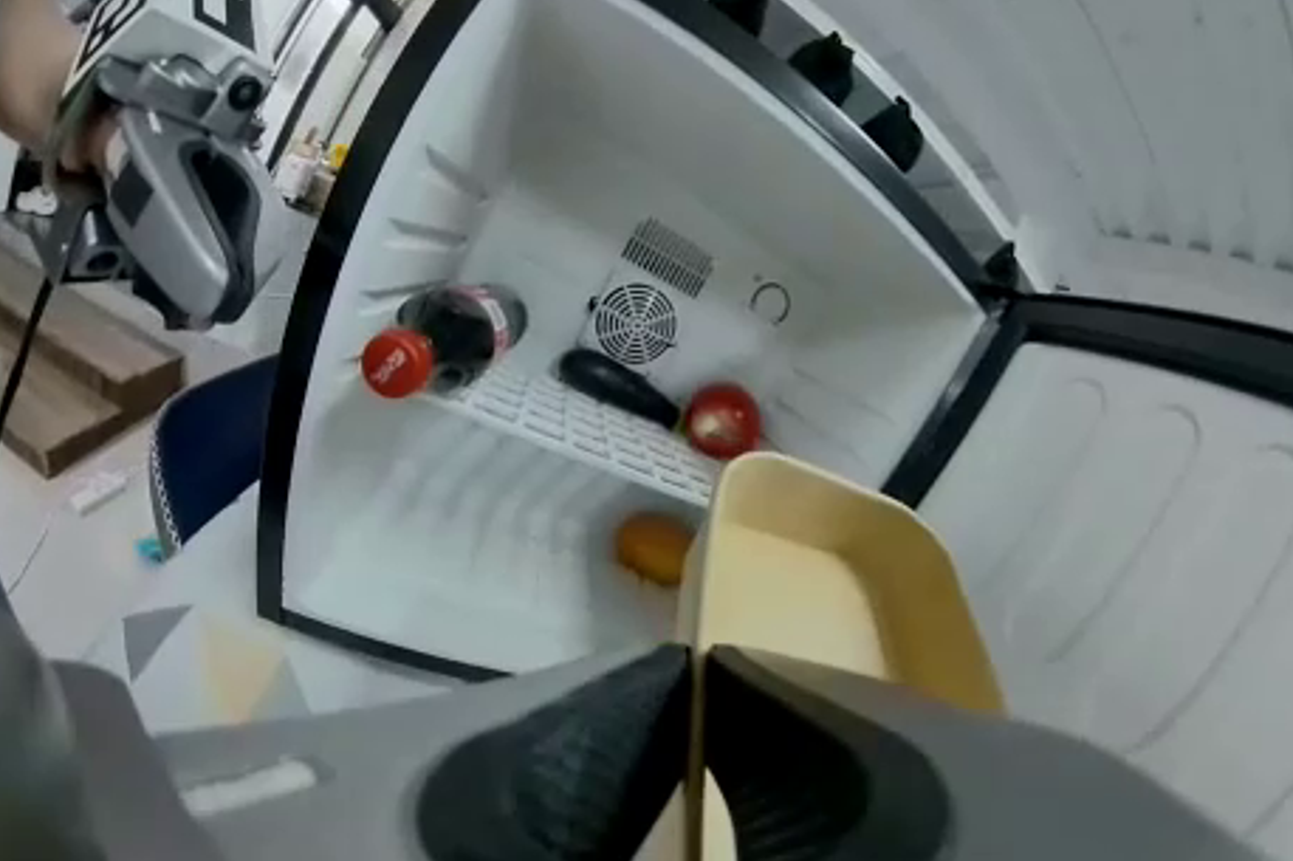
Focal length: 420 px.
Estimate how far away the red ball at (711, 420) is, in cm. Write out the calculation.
Real size: about 8.0 cm
Opposite edges: (684, 420), (760, 420)
Size in pixels = 760 - 684 = 76 px
Depth = focal length * real size / size in pixels = 420 * 8.0 / 76 = 44.2 cm
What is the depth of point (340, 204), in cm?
15.3
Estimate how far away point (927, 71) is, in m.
1.372
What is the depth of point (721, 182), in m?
0.327
